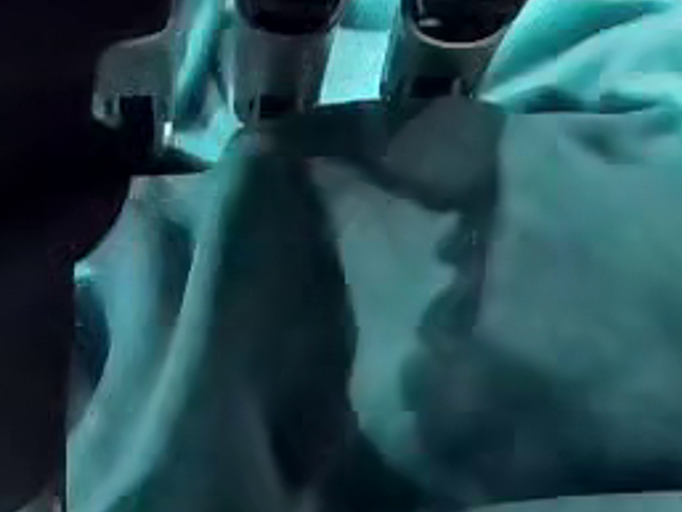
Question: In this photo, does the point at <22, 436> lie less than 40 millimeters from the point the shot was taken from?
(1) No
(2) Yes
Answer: 1

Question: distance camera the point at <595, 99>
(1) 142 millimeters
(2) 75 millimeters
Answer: 1

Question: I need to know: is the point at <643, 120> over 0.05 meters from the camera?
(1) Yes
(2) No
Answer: 1

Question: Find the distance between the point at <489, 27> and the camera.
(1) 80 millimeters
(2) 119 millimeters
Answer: 2

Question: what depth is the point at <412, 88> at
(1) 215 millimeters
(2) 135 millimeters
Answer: 2

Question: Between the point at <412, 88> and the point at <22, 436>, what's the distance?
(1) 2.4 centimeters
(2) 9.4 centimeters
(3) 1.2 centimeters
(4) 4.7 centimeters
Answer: 2

